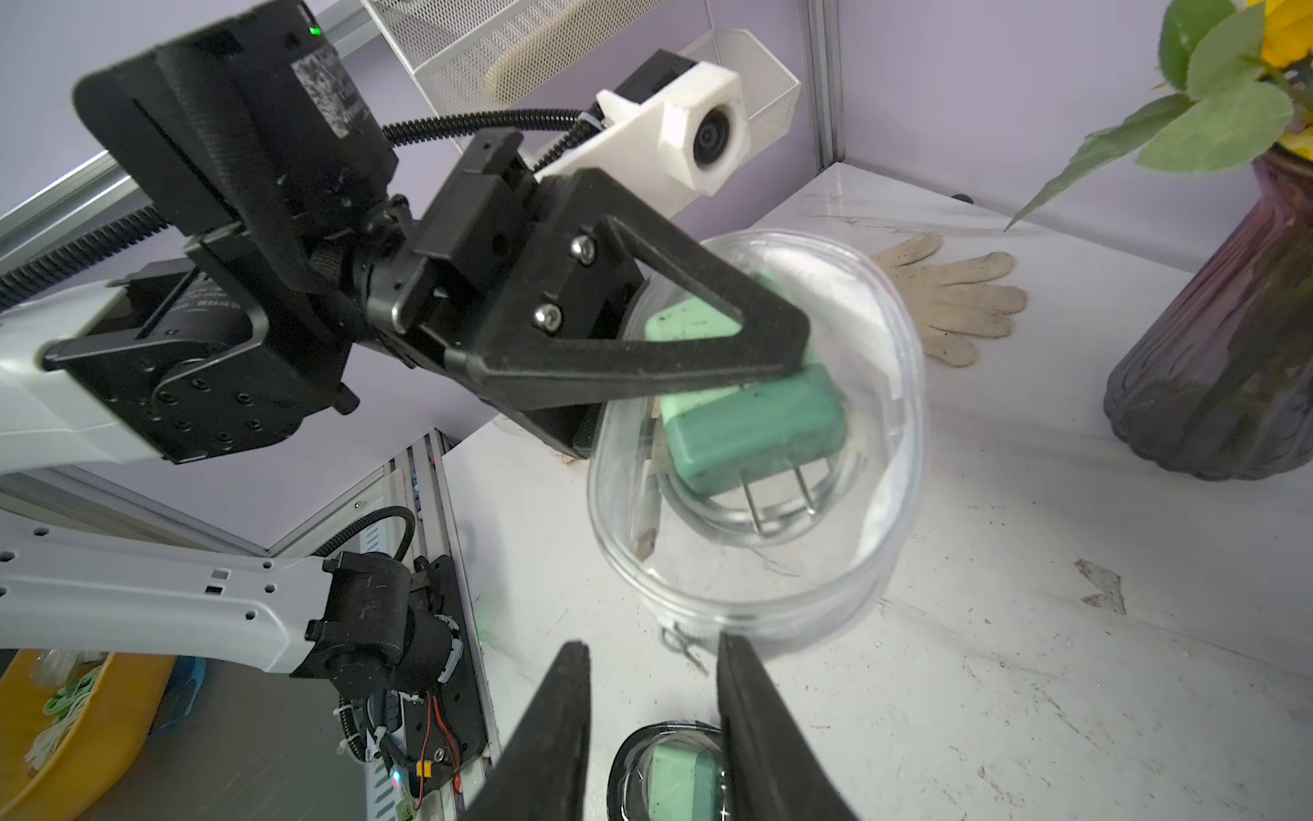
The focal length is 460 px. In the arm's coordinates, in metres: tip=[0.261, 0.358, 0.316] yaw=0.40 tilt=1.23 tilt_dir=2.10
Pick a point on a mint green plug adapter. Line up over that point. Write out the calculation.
Mint green plug adapter: at (752, 419)
Where the gripper would land: (804, 797)
Error right in the picture: about 0.031 m, after correcting for the viewing angle (in raw pixels, the point is left of the landing spot)
Error up in the picture: about 0.041 m
Picture right, in the arm's axes = (cos(yaw), sin(yaw)) = (cos(0.40), sin(0.40)) = (0.921, 0.389)
Picture up, in the arm's axes = (-sin(yaw), cos(yaw)) = (-0.389, 0.921)
Move = error right * picture right + error up * picture up = 0.031 * (0.921, 0.389) + 0.041 * (-0.389, 0.921) = (0.013, 0.050) m
New position = tip + move = (0.261, 0.358) + (0.013, 0.050) = (0.274, 0.408) m
Length of the move = sqrt(0.013^2 + 0.050^2) = 0.052 m
Lined up to begin with (within 0.02 m)? 0.052 >= 0.02, so no
